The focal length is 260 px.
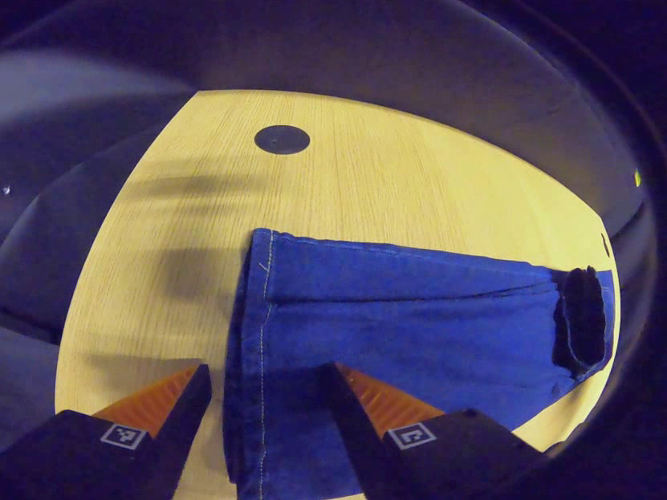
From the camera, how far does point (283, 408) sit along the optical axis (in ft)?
0.338

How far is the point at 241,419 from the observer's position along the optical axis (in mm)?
94

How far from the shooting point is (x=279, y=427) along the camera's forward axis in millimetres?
95

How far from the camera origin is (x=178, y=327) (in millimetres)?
137

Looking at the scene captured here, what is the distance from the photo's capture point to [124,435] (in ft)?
0.119

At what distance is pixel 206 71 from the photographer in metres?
0.223

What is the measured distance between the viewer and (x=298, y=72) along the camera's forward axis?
23.9 centimetres

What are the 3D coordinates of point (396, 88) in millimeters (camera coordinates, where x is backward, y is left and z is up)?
(-250, -92, 220)

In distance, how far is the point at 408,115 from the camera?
30.0 cm

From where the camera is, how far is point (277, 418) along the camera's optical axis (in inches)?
3.87
